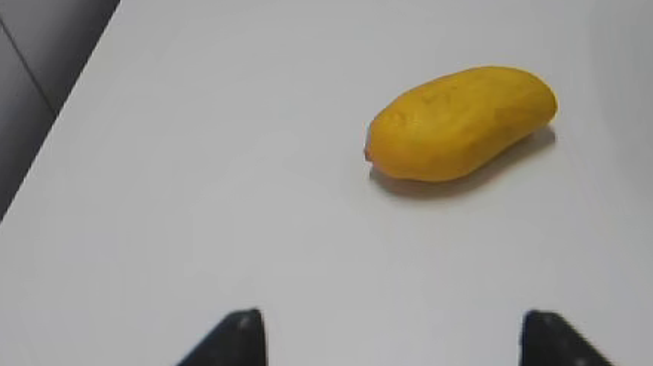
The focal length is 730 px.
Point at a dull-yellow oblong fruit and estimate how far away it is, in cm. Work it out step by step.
Pixel: (448, 125)
Edge pixels: (380, 170), (529, 73)
Size in the image = √((529 − 380)² + (170 − 73)²) = 178 px
Actual size ≈ 10.3 cm
Depth = focal length × actual size ÷ size in the image = 730 × 10.3 ÷ 178 = 42.2 cm
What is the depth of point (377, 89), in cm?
48.8
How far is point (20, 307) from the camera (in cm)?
38.4
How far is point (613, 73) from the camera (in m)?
0.486
